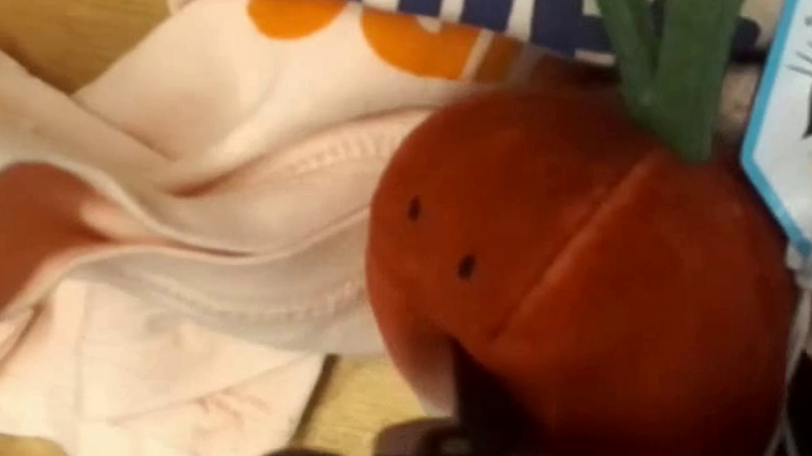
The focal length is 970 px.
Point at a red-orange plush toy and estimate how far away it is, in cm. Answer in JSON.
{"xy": [574, 253], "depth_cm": 13.0}
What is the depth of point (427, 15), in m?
0.16
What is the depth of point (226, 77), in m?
0.18
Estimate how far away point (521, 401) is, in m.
0.13
